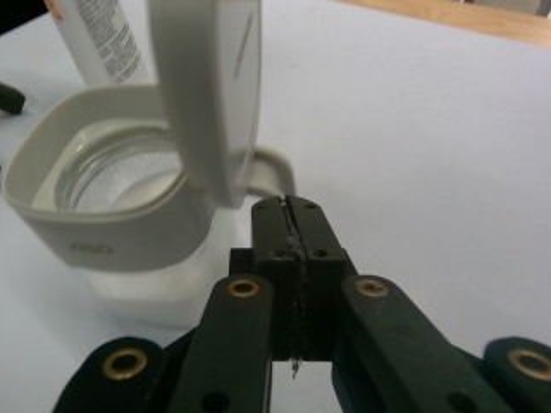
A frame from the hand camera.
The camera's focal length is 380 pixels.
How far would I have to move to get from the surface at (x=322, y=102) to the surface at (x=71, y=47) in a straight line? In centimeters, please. 18.8 cm
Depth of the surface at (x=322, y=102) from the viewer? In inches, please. 12.3 in
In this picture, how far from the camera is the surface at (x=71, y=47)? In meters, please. 0.225 m
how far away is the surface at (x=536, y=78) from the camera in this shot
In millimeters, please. 314 mm
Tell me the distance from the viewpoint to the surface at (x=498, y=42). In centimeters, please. 35.0 cm
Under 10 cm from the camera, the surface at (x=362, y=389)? yes
